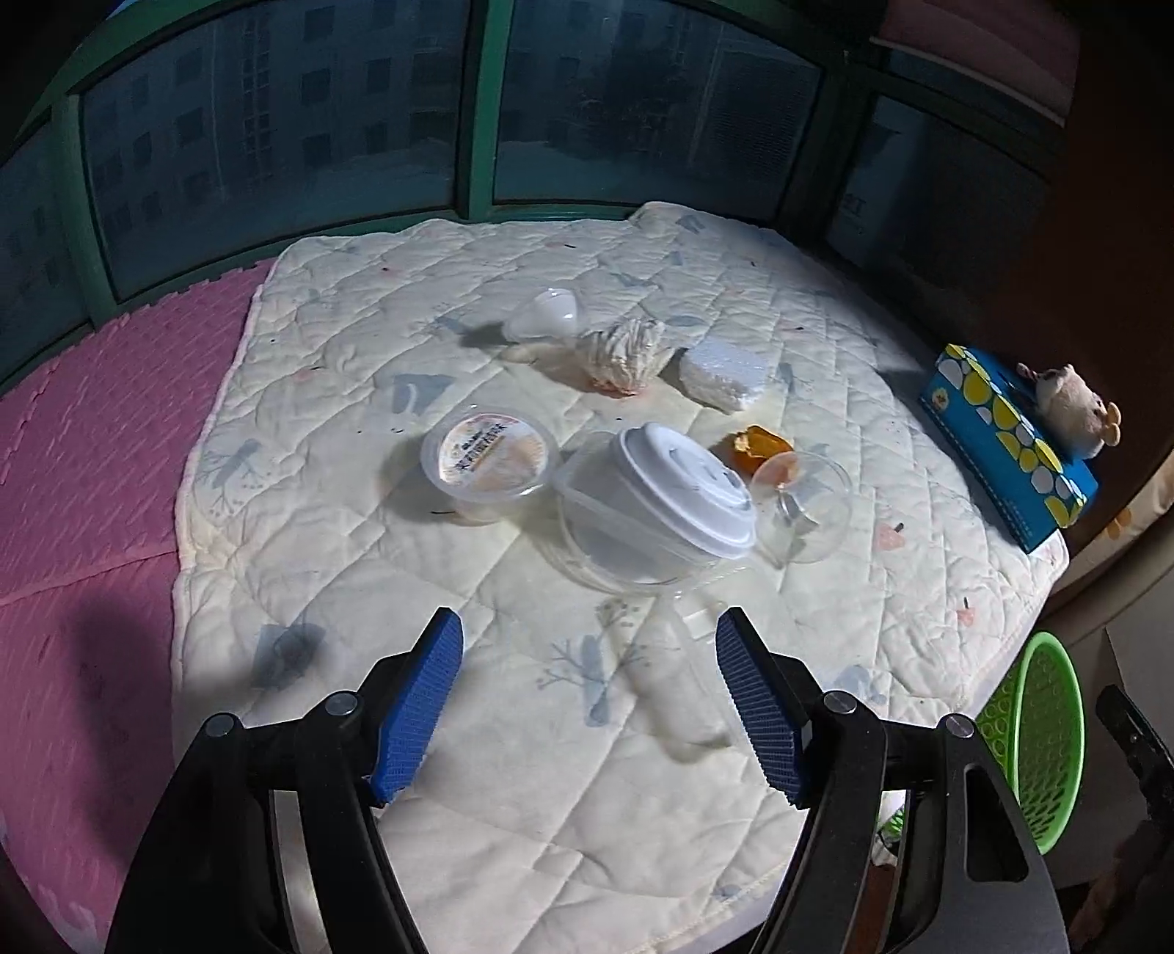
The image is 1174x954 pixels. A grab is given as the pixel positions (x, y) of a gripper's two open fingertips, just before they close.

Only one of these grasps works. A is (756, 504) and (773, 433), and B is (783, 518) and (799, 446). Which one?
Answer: A

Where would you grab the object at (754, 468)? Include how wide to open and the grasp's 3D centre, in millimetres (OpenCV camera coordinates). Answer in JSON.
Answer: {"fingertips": [[713, 437], [804, 492]], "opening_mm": 73, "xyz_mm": [118, -23, 290]}

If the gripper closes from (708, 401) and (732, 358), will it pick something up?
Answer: Yes

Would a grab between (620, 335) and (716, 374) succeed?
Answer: No

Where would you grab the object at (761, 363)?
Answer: [[676, 356], [768, 403]]

